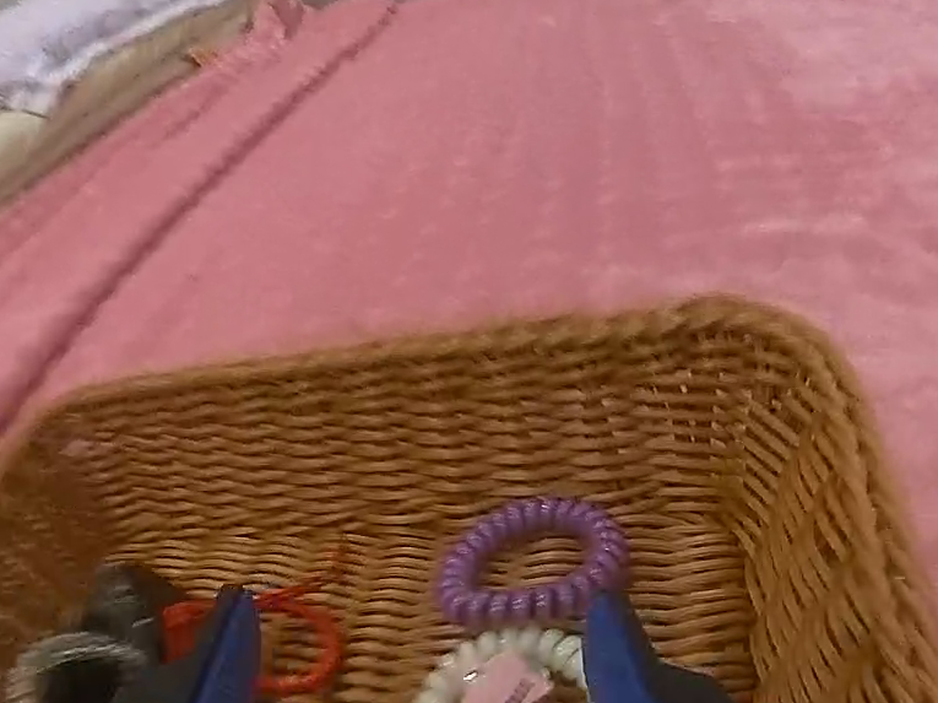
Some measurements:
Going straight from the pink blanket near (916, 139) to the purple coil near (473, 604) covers 40.4 cm.
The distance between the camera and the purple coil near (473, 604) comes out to 19.0 cm.
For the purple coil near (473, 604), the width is 5.2 cm.
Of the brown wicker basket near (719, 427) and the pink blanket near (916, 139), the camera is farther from the pink blanket.
